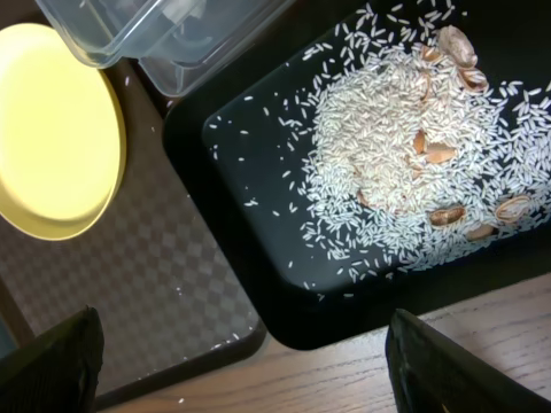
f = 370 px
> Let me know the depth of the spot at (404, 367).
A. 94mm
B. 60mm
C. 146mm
A
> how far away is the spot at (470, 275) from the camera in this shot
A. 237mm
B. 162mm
A
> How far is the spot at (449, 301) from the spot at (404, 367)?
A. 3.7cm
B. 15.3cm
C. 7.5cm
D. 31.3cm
B
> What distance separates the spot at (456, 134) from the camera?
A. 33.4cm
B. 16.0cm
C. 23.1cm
C
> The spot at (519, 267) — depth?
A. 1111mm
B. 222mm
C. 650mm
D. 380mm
B
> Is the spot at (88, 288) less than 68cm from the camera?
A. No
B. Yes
B
